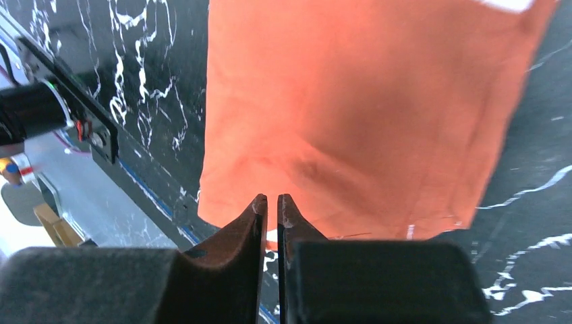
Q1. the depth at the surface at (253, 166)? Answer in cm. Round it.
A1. Its depth is about 21 centimetres.

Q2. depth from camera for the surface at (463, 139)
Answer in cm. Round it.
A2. That's 13 centimetres.

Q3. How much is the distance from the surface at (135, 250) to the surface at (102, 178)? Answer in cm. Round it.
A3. roughly 49 centimetres

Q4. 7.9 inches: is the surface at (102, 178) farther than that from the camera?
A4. Yes

